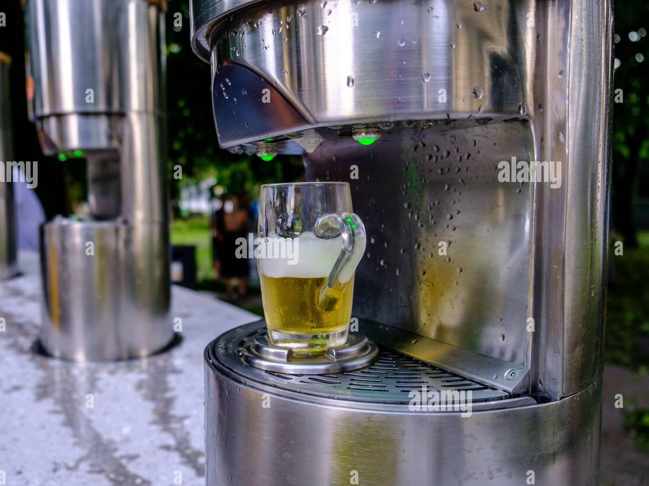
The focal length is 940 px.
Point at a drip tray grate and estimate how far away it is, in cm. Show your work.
Pixel: (358, 381)
Edges: (218, 356), (509, 395)
Span in the image = sqrt((509 - 218)**2 + (395 - 356)**2) = 294 px
Physical span ~ 22.4 cm
Depth = focal length * physical span / span in the image = 940 * 22.4 / 294 = 71.6 cm
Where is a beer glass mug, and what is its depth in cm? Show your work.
Pixel: (308, 263)
Edges: (308, 184), (308, 351)
Span in the image = 351 - 184 = 167 px
Physical span ~ 13.3 cm
Depth = focal length * physical span / span in the image = 940 * 13.3 / 167 = 74.9 cm
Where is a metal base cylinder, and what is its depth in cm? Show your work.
Pixel: (388, 438)
Edges: (208, 422), (596, 453)
Span in the image = sqrt((596 - 208)**2 + (453 - 422)**2) = 389 px
Physical span ~ 28.1 cm
Depth = focal length * physical span / span in the image = 940 * 28.1 / 389 = 67.9 cm
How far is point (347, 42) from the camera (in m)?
0.650
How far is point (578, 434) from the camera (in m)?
0.697
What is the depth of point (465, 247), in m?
0.762
